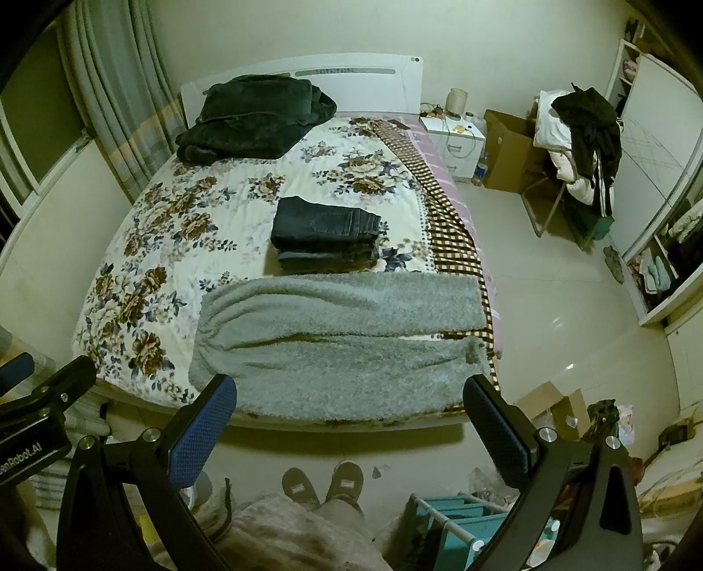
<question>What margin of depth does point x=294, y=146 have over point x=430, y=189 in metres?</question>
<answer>~0.3 metres.</answer>
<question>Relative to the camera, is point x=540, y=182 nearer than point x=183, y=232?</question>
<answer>No.</answer>
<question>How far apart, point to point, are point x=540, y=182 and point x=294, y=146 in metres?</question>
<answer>~1.8 metres.</answer>
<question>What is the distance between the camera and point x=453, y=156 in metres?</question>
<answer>~1.7 metres.</answer>
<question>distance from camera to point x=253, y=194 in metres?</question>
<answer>~1.1 metres.</answer>
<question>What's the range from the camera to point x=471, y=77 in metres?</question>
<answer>~1.4 metres.</answer>
